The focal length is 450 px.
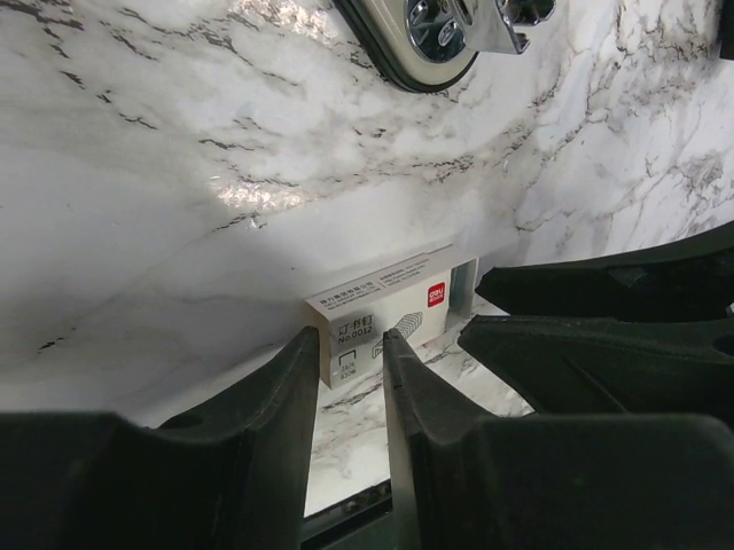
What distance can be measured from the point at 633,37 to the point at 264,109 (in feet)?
0.607

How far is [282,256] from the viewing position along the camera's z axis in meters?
0.135

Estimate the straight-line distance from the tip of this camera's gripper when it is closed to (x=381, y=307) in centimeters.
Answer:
1.4

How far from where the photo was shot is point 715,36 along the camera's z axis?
25.5cm

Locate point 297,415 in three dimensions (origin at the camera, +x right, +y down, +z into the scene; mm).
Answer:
(-17, 31, 104)

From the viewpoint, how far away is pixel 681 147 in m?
0.300

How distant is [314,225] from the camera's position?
0.450ft

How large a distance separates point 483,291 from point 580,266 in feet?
0.134

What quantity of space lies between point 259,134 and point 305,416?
2.88 inches

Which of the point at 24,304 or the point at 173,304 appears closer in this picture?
the point at 24,304

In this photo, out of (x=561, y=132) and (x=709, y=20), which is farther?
(x=709, y=20)

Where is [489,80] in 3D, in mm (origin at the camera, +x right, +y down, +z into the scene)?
(42, -70, 156)

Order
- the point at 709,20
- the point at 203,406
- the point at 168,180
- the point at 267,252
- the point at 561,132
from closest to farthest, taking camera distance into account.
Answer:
the point at 203,406
the point at 168,180
the point at 267,252
the point at 561,132
the point at 709,20

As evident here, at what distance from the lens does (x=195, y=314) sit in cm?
12.5

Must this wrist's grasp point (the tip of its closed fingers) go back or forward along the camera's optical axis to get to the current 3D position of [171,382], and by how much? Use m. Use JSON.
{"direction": "back", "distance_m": 0.019}

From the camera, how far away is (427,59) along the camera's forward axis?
0.122 metres

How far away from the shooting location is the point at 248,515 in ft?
0.211

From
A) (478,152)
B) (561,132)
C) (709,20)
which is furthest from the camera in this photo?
(709,20)

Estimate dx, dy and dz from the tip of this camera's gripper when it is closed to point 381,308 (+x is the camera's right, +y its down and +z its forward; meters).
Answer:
(0.010, -0.009, 0.003)

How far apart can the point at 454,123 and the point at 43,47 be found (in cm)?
11.6

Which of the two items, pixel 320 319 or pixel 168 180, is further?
pixel 320 319

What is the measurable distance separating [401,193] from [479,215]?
0.050m

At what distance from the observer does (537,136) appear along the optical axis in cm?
18.9

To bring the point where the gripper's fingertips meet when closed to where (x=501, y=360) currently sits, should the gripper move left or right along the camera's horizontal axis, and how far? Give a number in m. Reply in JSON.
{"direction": "right", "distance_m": 0.054}

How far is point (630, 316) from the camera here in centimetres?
18.0

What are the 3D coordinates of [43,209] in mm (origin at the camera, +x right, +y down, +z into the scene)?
(-68, -15, 92)

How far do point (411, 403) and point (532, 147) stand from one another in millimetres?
147
